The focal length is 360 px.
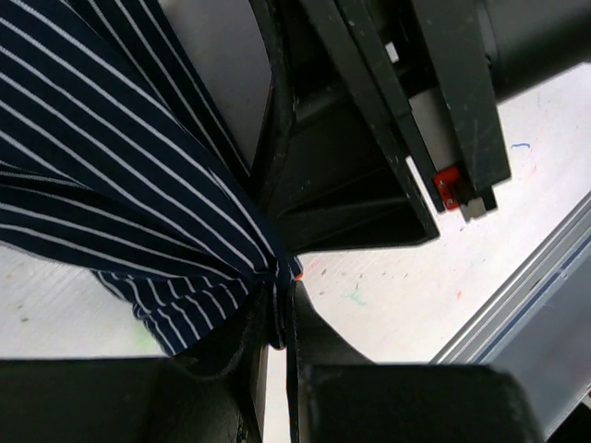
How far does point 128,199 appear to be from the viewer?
0.433 ft

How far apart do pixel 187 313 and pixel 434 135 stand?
0.128 meters

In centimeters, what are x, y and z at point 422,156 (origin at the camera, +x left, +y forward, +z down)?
(-3.4, 10.2, -1.9)

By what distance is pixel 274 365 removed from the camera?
0.067 meters

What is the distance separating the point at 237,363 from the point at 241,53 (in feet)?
0.402

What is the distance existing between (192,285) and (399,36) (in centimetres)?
12.8

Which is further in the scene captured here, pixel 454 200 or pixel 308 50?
pixel 454 200

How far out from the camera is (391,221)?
0.442 feet

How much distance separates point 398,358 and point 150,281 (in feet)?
0.750

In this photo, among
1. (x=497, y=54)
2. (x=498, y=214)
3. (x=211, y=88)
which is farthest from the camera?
(x=498, y=214)

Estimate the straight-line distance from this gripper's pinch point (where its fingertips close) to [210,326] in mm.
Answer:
43

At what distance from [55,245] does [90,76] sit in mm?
63

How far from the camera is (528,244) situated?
34.0 cm

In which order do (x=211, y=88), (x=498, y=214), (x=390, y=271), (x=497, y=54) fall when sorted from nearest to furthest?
(x=497, y=54) < (x=211, y=88) < (x=390, y=271) < (x=498, y=214)

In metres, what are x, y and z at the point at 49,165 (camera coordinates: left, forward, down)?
(0.086, 0.122, -0.020)

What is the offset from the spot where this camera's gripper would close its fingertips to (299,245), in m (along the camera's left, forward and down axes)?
(-0.007, 0.003, -0.015)

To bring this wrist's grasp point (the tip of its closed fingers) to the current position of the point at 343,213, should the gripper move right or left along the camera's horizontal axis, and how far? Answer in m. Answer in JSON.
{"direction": "right", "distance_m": 0.024}

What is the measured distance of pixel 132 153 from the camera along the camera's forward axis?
12.6 centimetres

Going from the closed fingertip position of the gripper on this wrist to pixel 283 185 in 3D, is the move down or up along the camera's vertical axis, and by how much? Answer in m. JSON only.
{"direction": "up", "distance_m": 0.038}

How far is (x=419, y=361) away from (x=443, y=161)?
0.272 m

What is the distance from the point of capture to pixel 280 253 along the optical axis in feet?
0.481

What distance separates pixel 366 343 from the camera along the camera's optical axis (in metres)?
0.272

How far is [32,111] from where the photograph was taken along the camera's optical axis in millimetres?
116

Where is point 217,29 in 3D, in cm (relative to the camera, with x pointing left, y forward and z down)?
(3.2, 13.6, -7.4)

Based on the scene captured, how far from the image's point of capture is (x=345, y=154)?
0.113 m

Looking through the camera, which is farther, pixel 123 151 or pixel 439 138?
pixel 123 151
